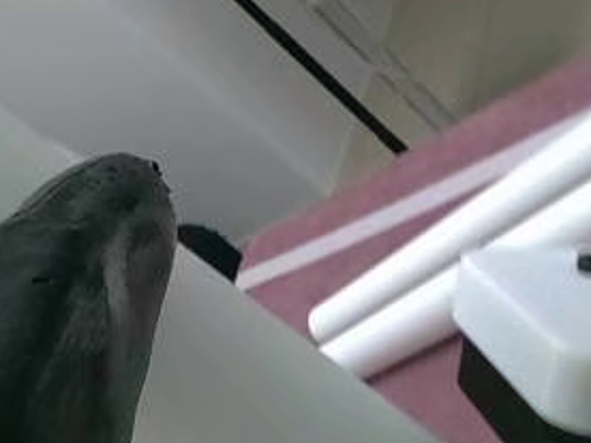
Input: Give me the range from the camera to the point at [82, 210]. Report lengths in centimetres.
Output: 8.2 cm
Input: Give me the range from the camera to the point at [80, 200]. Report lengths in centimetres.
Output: 8.5 cm
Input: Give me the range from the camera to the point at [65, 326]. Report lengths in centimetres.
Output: 6.8 cm
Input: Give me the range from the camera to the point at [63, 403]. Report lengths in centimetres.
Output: 6.7 cm
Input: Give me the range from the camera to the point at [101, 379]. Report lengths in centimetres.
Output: 7.5 cm
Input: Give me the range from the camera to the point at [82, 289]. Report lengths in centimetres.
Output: 7.2 cm
